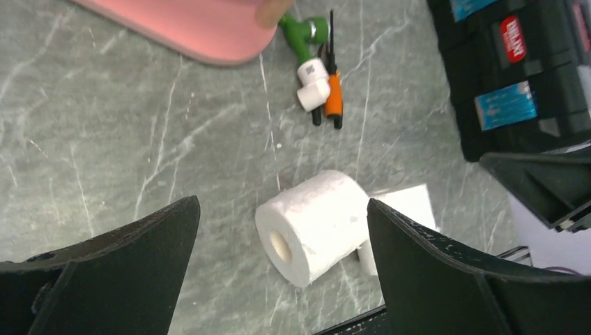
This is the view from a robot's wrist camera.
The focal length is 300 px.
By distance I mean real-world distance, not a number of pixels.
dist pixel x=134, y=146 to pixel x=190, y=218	23.2 cm.
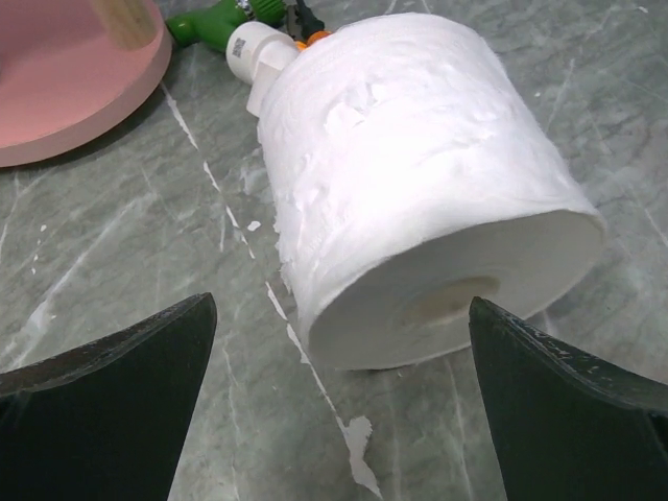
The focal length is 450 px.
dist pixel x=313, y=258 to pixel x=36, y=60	29.4 cm.
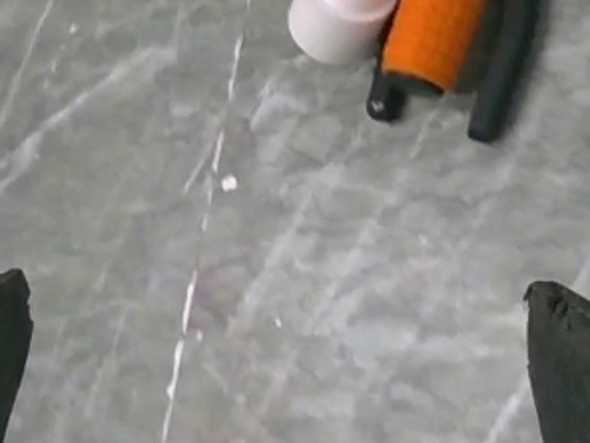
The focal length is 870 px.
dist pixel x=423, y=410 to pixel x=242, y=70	15.5 cm.
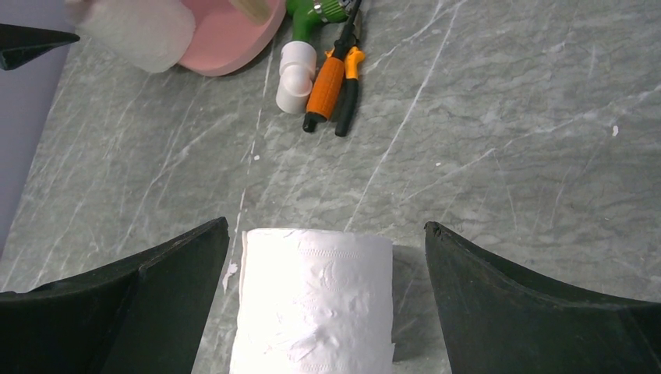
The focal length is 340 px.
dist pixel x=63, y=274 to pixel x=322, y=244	49.0 cm.
